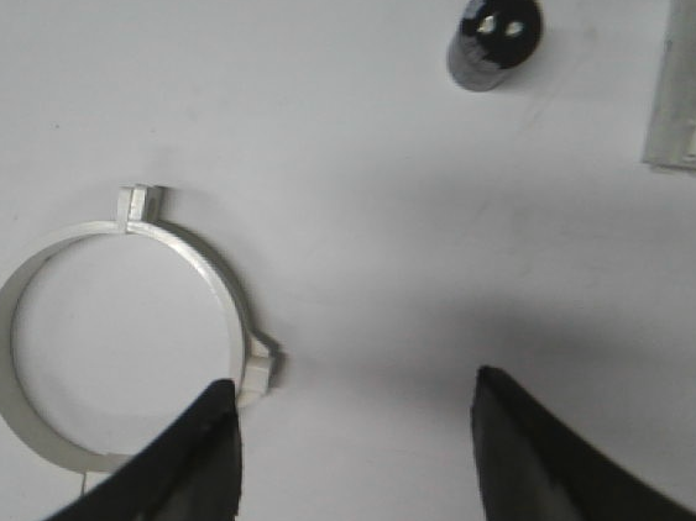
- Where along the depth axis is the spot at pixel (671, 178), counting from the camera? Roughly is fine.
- I'd say 11 in.
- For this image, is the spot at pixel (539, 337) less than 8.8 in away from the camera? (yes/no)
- no
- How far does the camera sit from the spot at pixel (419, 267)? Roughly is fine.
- Close to 11 in.
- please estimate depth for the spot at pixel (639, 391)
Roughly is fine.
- Roughly 11 in.
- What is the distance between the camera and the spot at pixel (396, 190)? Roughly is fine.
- Estimated at 11 in.
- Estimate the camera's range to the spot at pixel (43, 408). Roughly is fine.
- It's roughly 11 in from the lens.
